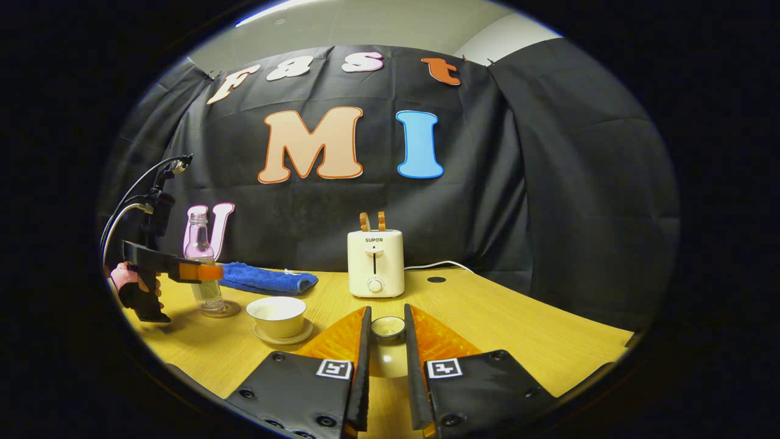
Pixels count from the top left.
Going by the photo, to move the white toaster to where the blue cloth at (247, 278) is, would you go right or left? Answer: Left
Relative to the round coaster at (288, 340), is the white toaster closer to or farther from the camera? Answer: Farther
Is the white toaster wider than 17cm in width? Answer: No
With respect to the picture, does the white toaster head down or up to reach the round coaster at (288, 340)? Answer: Down
